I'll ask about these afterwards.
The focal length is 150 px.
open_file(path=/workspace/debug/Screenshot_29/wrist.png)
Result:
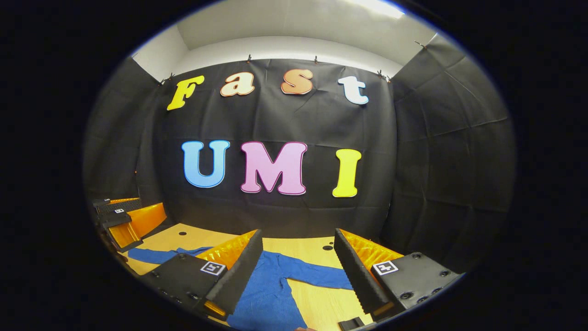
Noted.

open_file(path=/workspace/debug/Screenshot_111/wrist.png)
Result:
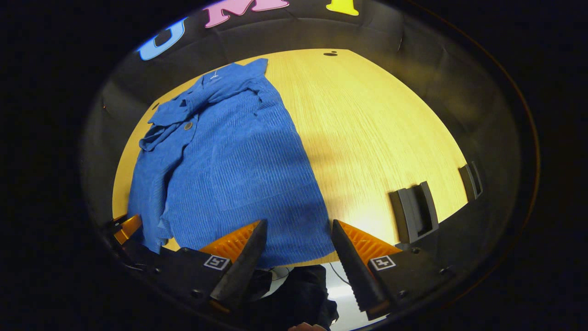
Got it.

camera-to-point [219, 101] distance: 26.4 cm
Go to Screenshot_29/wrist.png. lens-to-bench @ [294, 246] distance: 71.1 cm
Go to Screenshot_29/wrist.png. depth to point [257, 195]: 79.7 cm
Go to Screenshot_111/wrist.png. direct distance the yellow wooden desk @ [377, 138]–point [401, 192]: 9.8 cm
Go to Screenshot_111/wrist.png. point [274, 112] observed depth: 22.3 cm
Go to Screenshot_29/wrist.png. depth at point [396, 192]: 79.6 cm
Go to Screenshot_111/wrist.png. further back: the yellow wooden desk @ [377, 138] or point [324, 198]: the yellow wooden desk @ [377, 138]
